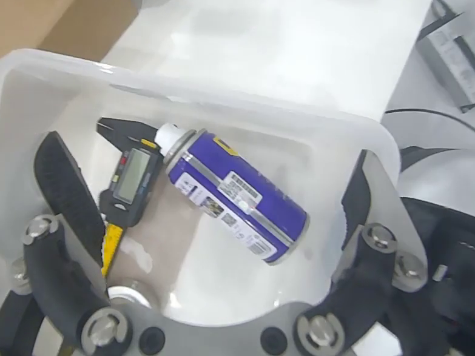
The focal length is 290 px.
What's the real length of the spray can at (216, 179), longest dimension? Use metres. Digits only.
0.112
